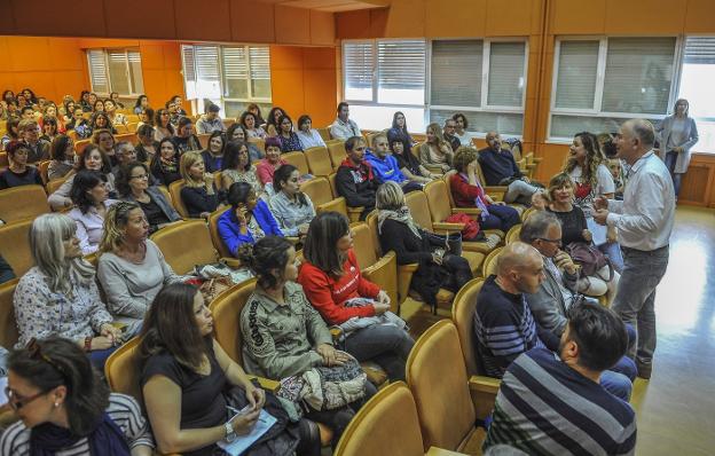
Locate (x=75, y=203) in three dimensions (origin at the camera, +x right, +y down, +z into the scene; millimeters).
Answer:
(-1973, -172, 3742)

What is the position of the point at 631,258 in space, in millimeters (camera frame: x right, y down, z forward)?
(1701, 188, 3320)

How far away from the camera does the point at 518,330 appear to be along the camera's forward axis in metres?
2.41

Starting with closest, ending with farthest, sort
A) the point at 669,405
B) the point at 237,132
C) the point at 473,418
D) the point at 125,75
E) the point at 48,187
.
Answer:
the point at 473,418 < the point at 669,405 < the point at 48,187 < the point at 237,132 < the point at 125,75

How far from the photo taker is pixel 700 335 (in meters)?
4.12

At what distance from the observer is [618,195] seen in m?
6.04

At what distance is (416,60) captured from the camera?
977 centimetres

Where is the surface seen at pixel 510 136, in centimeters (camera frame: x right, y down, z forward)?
(260, -155, 912)

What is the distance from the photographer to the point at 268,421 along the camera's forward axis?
216 cm

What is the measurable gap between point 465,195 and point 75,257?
361 cm

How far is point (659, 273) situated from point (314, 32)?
8051 mm

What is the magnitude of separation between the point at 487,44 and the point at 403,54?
1584 millimetres

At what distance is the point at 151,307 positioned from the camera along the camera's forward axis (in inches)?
81.3

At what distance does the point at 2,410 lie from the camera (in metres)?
1.86

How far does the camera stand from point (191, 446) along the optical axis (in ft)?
6.36

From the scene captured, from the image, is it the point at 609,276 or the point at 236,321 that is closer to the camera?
the point at 236,321

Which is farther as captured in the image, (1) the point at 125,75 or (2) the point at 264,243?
(1) the point at 125,75

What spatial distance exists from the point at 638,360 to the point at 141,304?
124 inches

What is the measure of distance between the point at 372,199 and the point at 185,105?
9.63 metres

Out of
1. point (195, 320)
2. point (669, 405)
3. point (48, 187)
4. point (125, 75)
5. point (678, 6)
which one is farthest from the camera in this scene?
point (125, 75)

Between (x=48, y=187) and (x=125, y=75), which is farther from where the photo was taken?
(x=125, y=75)

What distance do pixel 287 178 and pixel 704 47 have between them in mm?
6685

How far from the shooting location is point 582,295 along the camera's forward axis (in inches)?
137
